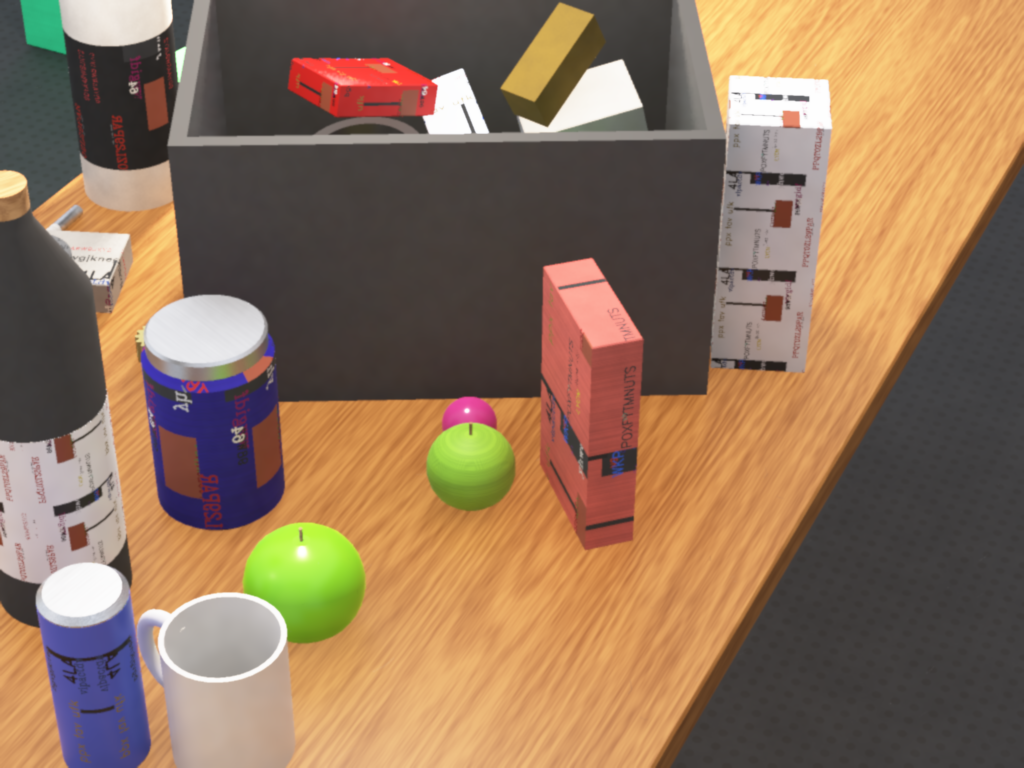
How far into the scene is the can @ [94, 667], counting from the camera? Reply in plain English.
The depth is 4.0 ft.

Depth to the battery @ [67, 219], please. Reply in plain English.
Approximately 5.7 ft.

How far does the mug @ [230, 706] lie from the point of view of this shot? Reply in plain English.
Looks like 4.0 ft.

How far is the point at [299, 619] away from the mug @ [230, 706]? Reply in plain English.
Somewhere around 0.4 ft.

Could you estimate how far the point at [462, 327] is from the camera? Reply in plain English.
It's about 5.0 ft away.

